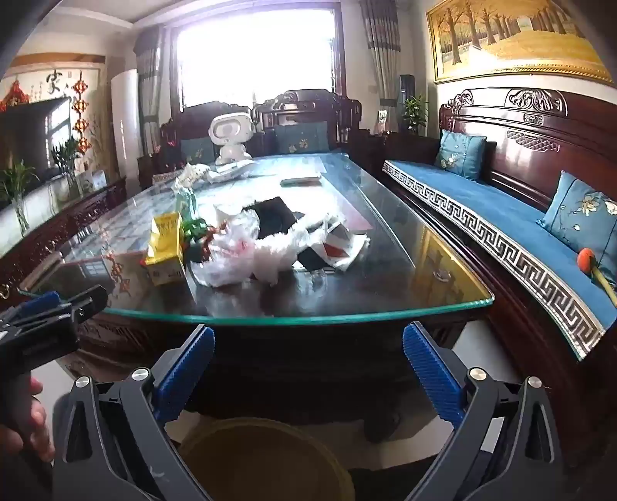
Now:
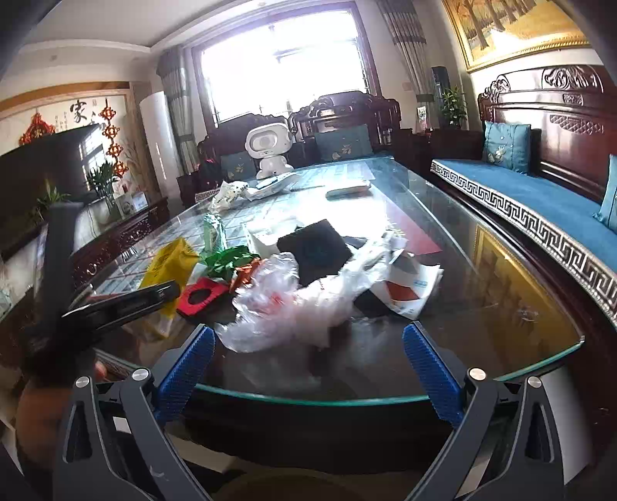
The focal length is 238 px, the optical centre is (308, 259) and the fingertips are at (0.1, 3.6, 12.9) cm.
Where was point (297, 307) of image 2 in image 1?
[257, 250]
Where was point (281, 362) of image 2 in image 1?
[240, 298]
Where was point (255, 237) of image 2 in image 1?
[218, 209]
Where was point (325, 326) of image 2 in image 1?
[276, 267]
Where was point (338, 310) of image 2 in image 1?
[286, 255]
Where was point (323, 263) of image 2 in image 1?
[275, 227]
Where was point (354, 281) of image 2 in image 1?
[299, 237]
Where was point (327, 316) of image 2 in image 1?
[278, 258]
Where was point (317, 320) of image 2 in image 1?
[271, 261]
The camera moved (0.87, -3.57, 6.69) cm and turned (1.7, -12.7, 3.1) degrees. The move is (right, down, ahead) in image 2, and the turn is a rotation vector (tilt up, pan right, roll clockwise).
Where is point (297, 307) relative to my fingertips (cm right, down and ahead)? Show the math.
Match in image 1: (257, 250)
Lens distortion: small
Without the rotation = (257, 250) rotated by (-1.7, 12.7, -3.1) degrees = (310, 259)
Disparity in y = 259 − 307 = -48 px
Pixels from centre = 259 − 259 = 0 px
Depth = (focal length × move down − pixels from centre × move ahead) ÷ disparity = (238 × (-3.57) − 0 × 6.69) ÷ (-48) = (-849.66 − 0) ÷ (-48) = -849.66 ÷ (-48) = 17.7 cm
Right of the camera = (x − centre x) × depth ÷ focal length = (297 − 308) × 17.7 ÷ 238 = -0.8 cm
Down from the camera = (y − centre y) × depth ÷ focal length = (307 − 259) × 17.7 ÷ 238 = 3.6 cm
Offset = (right, down, depth) − fingertips = (-0.8, 3.6, 17.7) − (0.1, 3.6, 12.9) = (-0.9, 0.0, 4.8) cm
Would the fingertips close on that exact spot? no
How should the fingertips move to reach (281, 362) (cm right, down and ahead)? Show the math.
Match in image 1: (240, 298)
Lens distortion: too large to triangulate
Depth ≈ 18.5 cm
Right of the camera ≈ -2.2 cm
Down from the camera ≈ 8.6 cm
Offset = (right, down, depth) − fingertips = (-2.2, 8.6, 18.5) − (0.1, 3.6, 12.9) = (-2.3, 5.0, 5.6) cm
Would the fingertips close on that exact spot? no
